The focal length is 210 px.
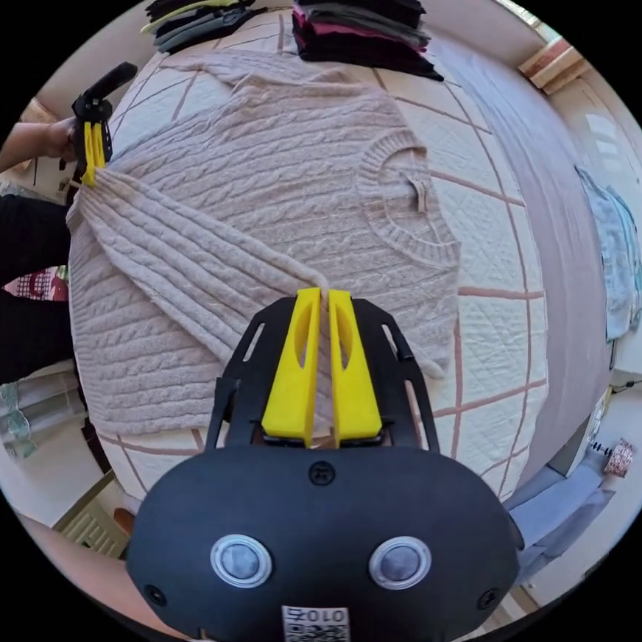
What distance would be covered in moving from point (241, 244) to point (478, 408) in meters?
0.363

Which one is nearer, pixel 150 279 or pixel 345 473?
pixel 345 473

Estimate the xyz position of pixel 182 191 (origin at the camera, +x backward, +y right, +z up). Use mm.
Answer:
(-174, -156, 145)

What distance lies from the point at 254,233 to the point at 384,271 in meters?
0.136

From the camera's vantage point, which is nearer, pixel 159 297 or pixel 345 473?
pixel 345 473

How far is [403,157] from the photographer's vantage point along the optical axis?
0.645 ft

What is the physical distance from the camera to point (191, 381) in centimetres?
19.4

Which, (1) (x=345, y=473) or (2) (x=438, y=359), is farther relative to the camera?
(2) (x=438, y=359)

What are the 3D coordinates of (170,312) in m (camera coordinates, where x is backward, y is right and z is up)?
(-0.180, -0.155, 0.008)

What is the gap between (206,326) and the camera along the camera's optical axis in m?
0.186

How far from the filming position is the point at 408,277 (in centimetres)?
20.2

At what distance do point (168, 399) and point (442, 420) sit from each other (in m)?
0.341

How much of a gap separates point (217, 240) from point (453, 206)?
28.4 centimetres

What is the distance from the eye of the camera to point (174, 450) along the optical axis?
0.676ft

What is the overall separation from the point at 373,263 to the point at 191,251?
0.186 meters

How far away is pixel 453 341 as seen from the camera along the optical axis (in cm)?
22.0

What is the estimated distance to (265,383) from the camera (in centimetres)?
7.4

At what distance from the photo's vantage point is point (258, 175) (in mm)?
184

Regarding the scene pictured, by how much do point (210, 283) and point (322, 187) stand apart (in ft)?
0.493

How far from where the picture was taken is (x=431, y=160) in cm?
20.3

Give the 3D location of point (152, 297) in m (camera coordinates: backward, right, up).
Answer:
(-0.176, -0.180, 0.025)
